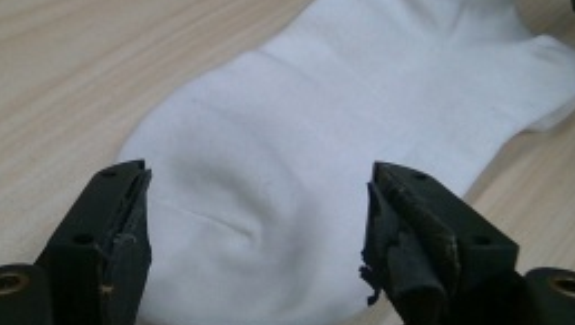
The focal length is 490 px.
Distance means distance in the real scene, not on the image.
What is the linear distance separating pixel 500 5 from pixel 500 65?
0.091 feet

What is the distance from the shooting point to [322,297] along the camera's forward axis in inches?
4.44

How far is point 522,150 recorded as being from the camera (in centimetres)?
17.9

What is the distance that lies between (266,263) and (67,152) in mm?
68

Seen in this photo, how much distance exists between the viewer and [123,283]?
0.077 metres

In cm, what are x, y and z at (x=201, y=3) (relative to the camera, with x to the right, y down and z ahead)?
(-3.2, -5.9, 17.9)

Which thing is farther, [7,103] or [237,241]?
[7,103]

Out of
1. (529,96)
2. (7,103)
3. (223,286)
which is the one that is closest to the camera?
(223,286)

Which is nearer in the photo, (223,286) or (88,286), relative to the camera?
(88,286)

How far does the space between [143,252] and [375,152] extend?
0.083 meters

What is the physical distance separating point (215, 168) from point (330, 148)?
39 mm

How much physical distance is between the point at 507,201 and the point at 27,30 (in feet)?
0.545

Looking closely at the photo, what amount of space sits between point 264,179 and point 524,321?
66 mm

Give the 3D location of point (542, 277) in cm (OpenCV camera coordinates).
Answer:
(3.5, 1.6, 7.2)

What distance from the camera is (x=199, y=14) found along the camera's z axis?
0.575ft

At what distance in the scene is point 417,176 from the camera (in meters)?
0.095

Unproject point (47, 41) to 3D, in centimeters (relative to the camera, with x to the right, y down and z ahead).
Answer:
(-7.9, -4.0, 15.2)

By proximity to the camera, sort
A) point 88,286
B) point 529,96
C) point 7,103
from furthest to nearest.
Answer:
point 529,96 → point 7,103 → point 88,286

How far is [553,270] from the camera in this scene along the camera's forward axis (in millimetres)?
73

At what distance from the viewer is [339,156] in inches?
5.66

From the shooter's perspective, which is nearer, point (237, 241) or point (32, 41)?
point (237, 241)

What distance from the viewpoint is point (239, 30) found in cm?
17.6

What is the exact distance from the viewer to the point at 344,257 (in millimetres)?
117
